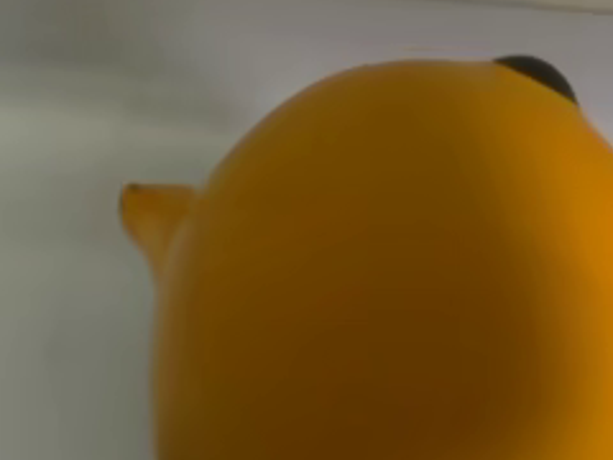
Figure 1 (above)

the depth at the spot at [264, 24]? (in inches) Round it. 12
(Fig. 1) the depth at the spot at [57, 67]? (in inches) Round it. 12
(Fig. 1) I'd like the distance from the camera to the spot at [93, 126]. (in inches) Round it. 11
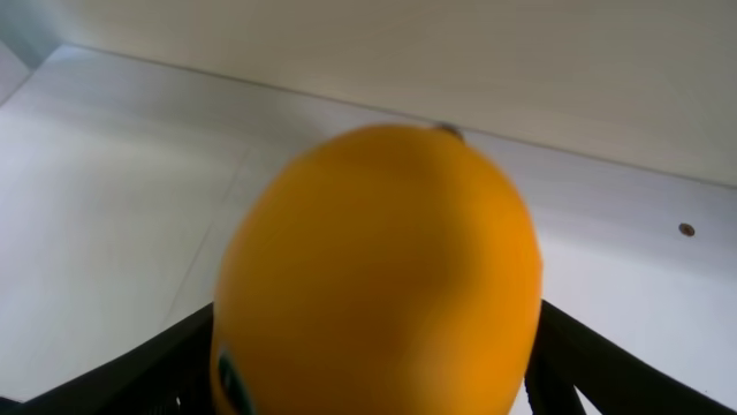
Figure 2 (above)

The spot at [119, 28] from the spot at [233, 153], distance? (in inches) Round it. 5
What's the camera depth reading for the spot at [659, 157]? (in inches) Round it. 9
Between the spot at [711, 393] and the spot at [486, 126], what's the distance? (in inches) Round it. 7
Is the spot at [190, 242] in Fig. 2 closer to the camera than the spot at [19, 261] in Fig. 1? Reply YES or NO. YES
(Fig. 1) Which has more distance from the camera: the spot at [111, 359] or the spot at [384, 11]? spot at [384, 11]
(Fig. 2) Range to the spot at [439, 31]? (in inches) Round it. 7
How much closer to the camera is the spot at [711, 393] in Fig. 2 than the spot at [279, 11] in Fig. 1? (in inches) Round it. 5
